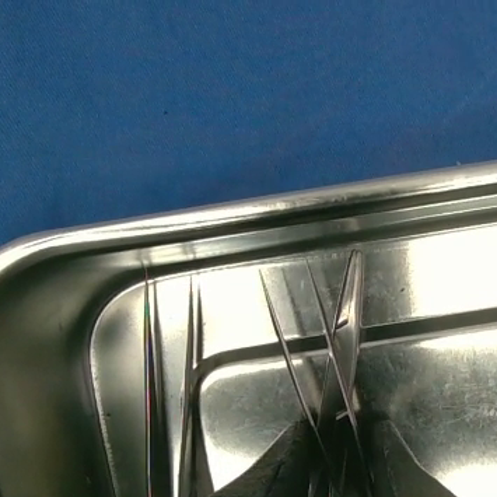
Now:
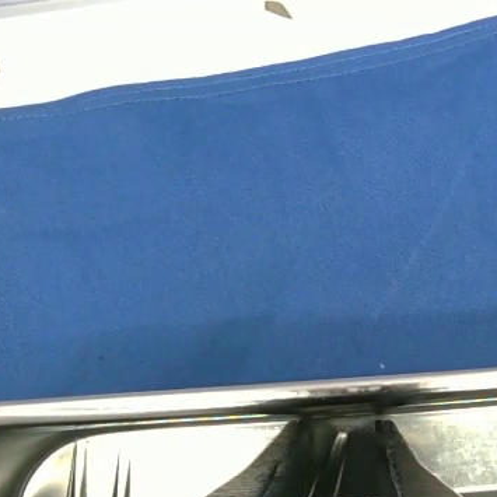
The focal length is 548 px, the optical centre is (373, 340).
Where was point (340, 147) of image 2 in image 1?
out of view
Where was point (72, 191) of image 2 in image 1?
out of view
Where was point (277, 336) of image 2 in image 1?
[354, 120]
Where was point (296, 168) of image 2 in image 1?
out of view
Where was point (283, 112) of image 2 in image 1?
out of view
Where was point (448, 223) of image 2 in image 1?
out of view
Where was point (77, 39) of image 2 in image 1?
out of view
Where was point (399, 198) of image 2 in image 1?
out of view
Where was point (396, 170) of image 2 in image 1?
out of view
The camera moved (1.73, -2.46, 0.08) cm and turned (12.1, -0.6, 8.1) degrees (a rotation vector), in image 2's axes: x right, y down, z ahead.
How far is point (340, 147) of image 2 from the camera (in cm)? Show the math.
Match in image 1: out of view, so can't triangulate
Depth by eye ~ 16.1 cm
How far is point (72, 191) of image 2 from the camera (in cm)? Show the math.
Match in image 1: out of view, so can't triangulate
Depth by eye ~ 16.0 cm
